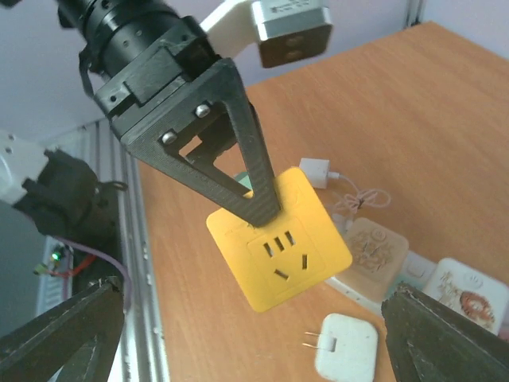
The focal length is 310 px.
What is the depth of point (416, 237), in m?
0.392
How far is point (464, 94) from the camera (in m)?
0.536
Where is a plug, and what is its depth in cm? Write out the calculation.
Position in the image: (278, 259)
Endpoints: (230, 268), (327, 213)
Apparent size = √((327 − 230)² + (268 − 213)²) = 112 px
Actual size ≈ 5.7 cm
Distance from the camera = focal length × actual size / apparent size = 310 × 5.7 / 112 = 15.8 cm
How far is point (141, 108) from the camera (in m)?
0.153
